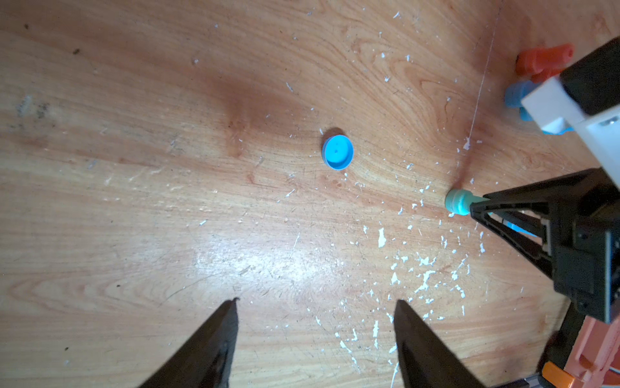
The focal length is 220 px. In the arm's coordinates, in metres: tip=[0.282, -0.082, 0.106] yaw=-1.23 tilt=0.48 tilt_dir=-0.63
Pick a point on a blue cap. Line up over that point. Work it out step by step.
Blue cap: pixel (337, 152)
Going straight down, the gripper lands at: (269, 231)
Offset right in the picture ≈ 0.058 m
Offset up in the picture ≈ 0.059 m
Picture right, in the arm's axes = (cos(yaw), sin(yaw)) = (cos(-1.23), sin(-1.23)) = (0.334, -0.942)
Picture up, in the arm's axes = (-sin(yaw), cos(yaw)) = (0.942, 0.334)
Move = offset right × picture right + offset up × picture up = 0.058 × (0.334, -0.942) + 0.059 × (0.942, 0.334) = (0.075, -0.035) m
Goal = tip + move = (0.282, -0.082) + (0.075, -0.035) = (0.357, -0.117) m
Length of the move = √(0.075² + (-0.035)²) = 0.083 m
Lined up before moving (within 0.02 m)? 0.083 ≥ 0.02, so no
